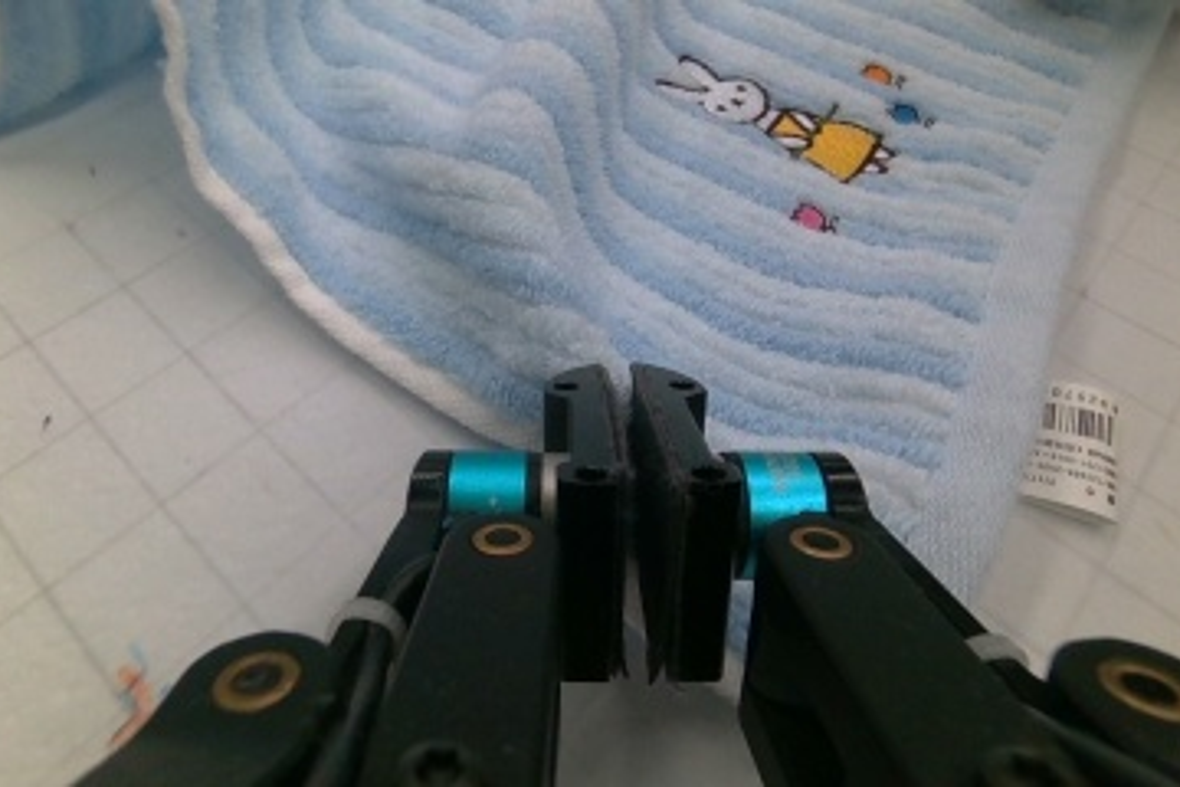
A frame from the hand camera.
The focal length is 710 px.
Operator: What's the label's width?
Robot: 1.5 cm.
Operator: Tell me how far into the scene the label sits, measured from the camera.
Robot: 12.8 cm.
